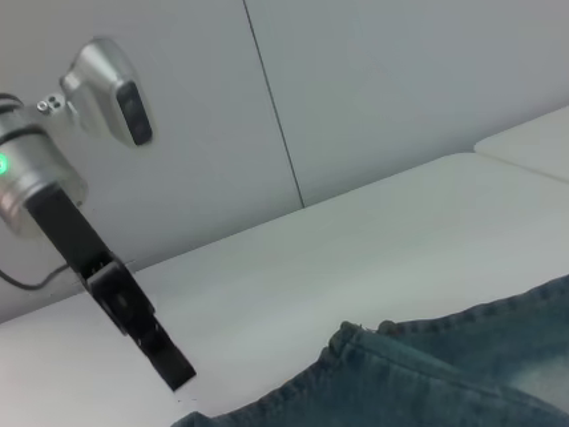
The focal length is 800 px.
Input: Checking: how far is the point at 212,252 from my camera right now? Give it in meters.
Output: 0.833 meters
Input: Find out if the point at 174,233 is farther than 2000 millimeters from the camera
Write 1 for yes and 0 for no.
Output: 0
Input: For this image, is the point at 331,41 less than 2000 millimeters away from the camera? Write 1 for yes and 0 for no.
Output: 1
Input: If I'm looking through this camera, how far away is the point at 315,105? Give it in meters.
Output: 0.863 meters
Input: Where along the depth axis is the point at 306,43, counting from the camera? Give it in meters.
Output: 0.839 meters
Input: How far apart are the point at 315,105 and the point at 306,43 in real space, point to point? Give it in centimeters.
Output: 6.8 centimeters
